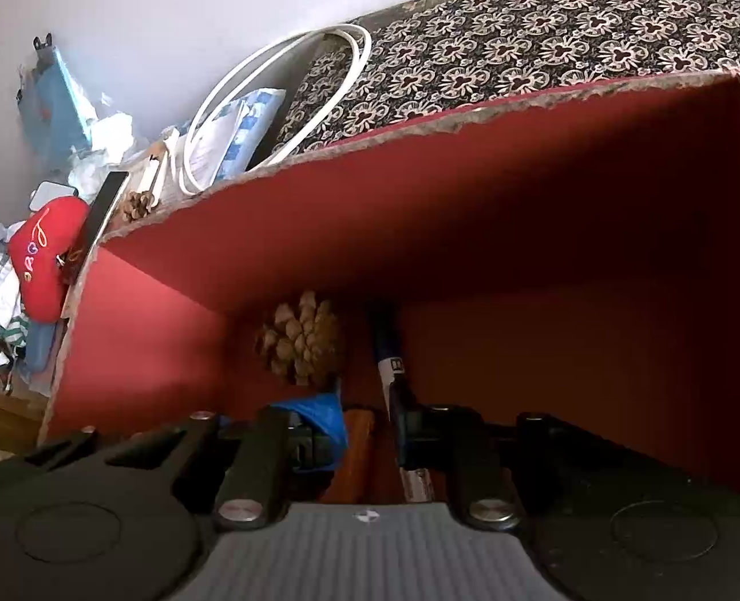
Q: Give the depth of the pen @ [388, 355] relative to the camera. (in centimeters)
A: 21.7 cm
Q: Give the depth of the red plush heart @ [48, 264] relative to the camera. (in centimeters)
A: 47.5 cm
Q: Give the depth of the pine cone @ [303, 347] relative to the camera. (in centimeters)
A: 20.6 cm
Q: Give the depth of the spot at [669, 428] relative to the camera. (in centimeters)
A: 14.6 cm
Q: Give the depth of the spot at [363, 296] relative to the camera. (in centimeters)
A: 22.3 cm
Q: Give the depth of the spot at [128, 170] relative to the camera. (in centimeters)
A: 48.2 cm
